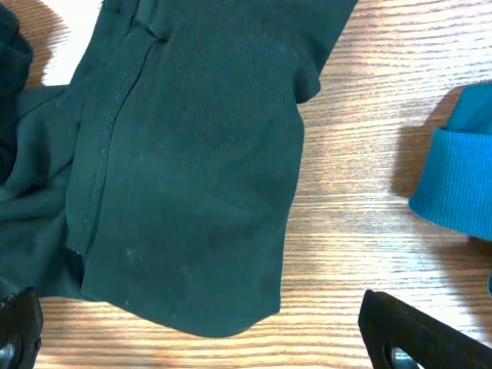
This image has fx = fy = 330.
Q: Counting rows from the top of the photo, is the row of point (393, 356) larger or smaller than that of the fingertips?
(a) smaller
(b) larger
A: (b) larger
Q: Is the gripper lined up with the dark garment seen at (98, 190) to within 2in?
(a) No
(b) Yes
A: (a) No
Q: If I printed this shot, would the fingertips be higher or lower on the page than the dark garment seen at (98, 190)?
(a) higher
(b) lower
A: (b) lower
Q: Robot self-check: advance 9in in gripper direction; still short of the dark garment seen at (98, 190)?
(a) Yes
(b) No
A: (b) No
